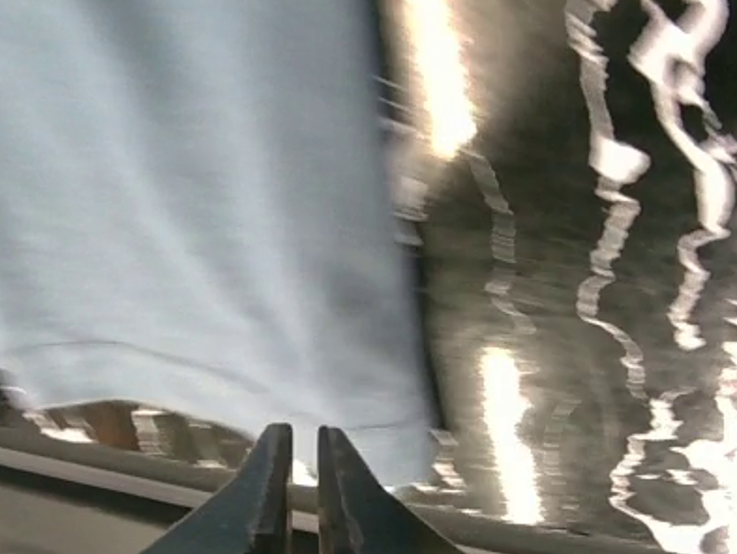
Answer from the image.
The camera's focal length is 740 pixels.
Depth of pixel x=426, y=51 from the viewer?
Pixel x=426, y=51 sits about 131 millimetres away.

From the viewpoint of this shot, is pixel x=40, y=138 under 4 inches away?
no

